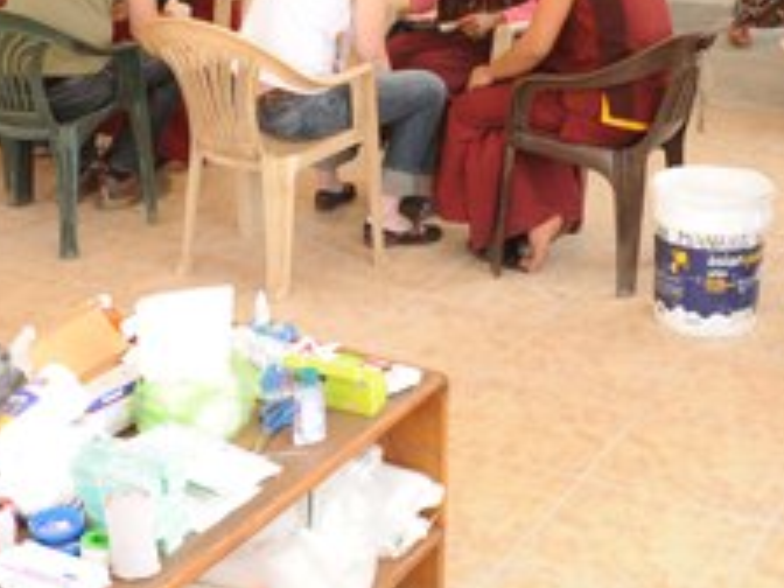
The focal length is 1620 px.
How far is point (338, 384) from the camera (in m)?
2.500
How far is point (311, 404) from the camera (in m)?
2.374
